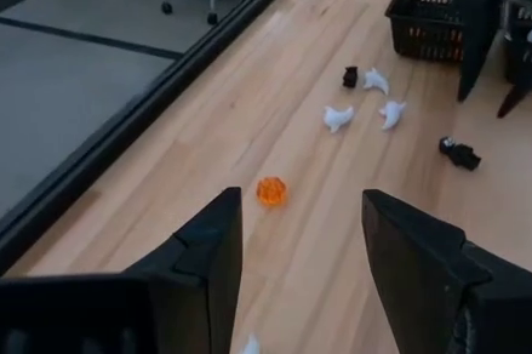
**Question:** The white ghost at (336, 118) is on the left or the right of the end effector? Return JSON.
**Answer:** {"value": "right"}

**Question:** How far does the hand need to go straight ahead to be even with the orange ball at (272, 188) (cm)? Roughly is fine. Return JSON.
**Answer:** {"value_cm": 18}

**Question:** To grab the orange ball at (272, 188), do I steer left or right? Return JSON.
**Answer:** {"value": "left"}

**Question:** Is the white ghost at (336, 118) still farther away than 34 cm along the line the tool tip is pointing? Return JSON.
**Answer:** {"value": false}

